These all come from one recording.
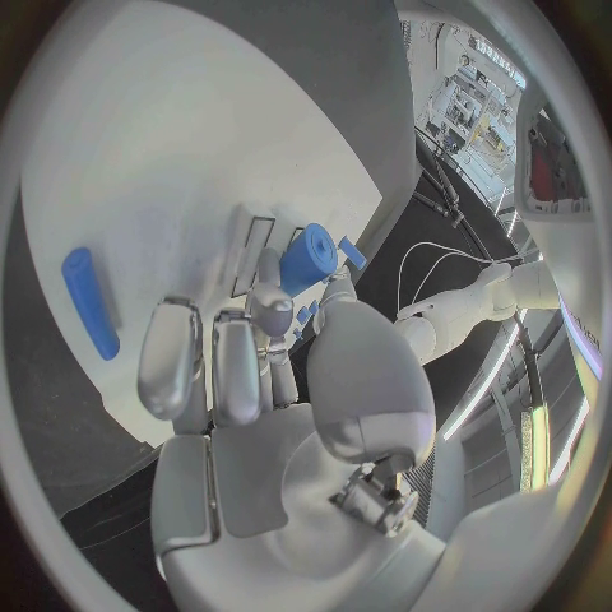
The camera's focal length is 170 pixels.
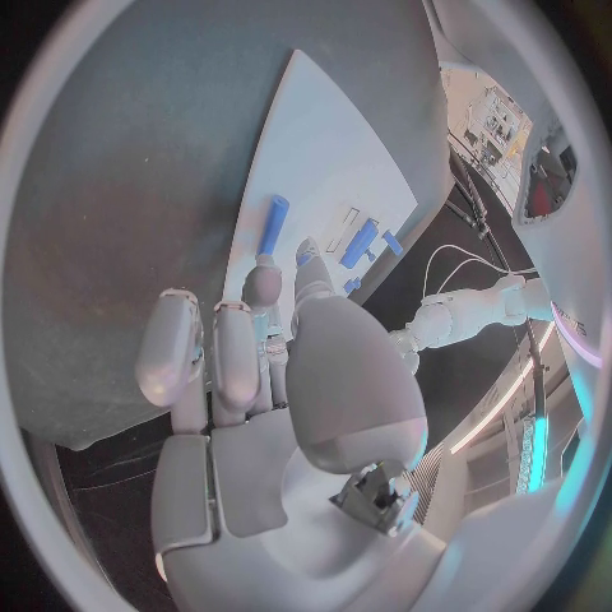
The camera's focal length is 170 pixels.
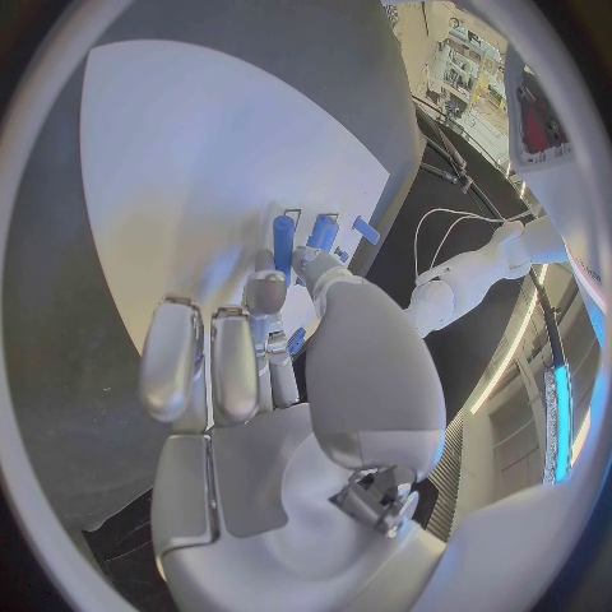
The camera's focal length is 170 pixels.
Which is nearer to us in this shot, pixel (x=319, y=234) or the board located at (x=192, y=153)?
the board located at (x=192, y=153)
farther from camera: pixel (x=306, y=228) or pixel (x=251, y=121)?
Pixel (x=306, y=228) is further.
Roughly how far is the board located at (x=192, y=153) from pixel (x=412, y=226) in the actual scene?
76.9 centimetres
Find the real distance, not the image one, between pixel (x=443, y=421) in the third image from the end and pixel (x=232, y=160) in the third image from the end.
About 149.2 centimetres.
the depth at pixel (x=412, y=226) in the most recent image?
59.0 centimetres or so.
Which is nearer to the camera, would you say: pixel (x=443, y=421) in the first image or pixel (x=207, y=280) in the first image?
Pixel (x=207, y=280) in the first image is closest.
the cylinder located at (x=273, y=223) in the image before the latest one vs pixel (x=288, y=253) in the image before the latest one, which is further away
Pixel (x=288, y=253) in the image before the latest one is more distant.
